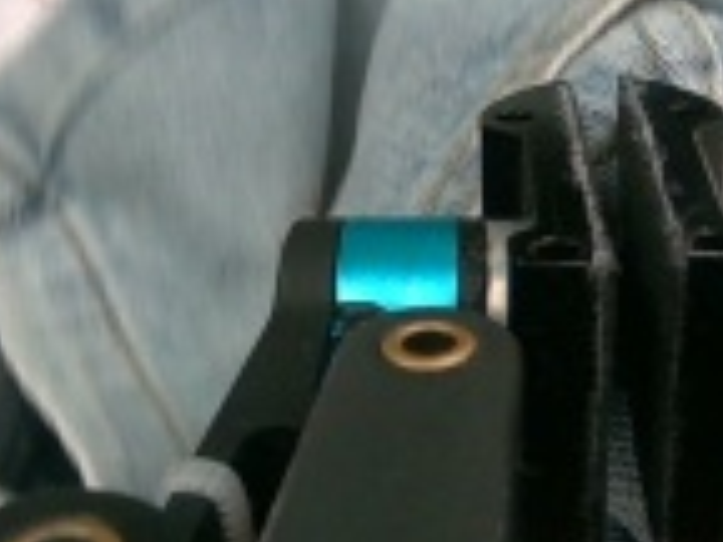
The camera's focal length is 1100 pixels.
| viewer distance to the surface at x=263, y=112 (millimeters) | 194 |
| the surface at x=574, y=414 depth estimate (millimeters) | 89 |
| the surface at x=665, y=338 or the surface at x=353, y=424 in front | surface at x=353, y=424 |
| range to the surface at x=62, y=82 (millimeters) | 193 |
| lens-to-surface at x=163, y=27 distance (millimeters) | 196 |
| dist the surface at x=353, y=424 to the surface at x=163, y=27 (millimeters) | 142 |
